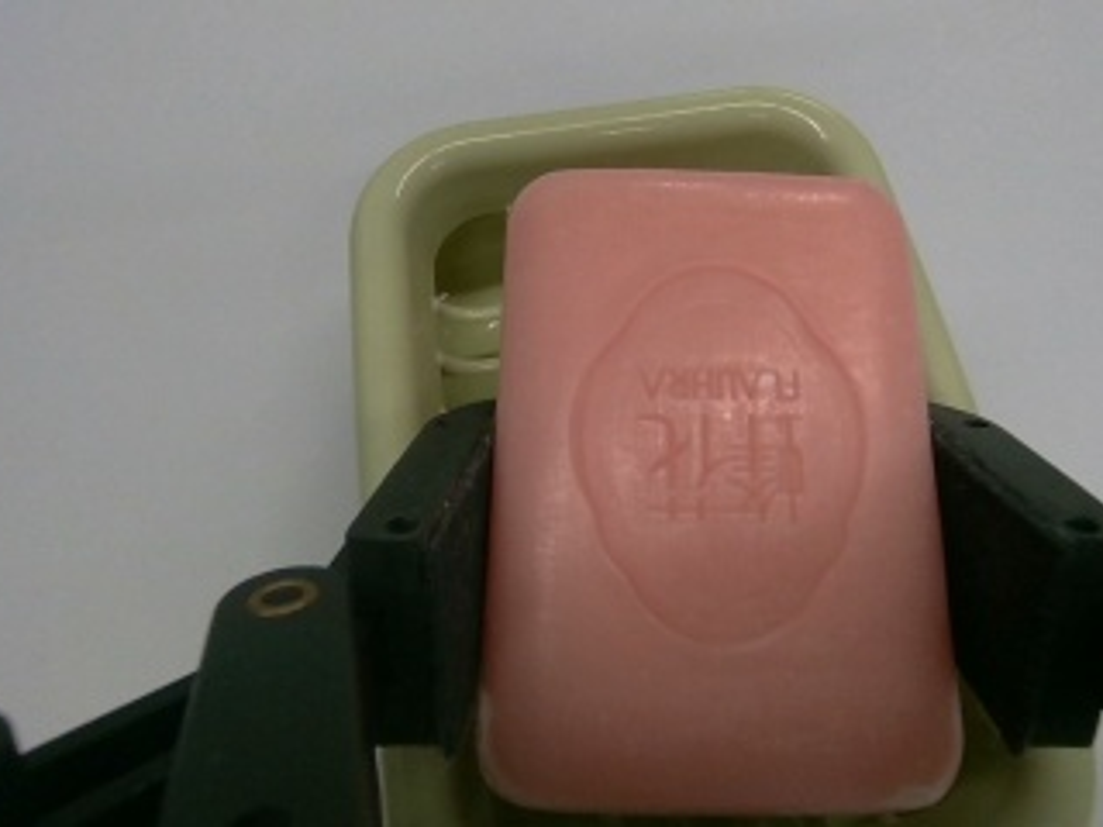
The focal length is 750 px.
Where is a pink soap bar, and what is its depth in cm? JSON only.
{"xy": [718, 659], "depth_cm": 7.0}
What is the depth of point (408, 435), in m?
0.10
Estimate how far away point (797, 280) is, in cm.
7.9
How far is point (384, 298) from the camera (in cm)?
11.1
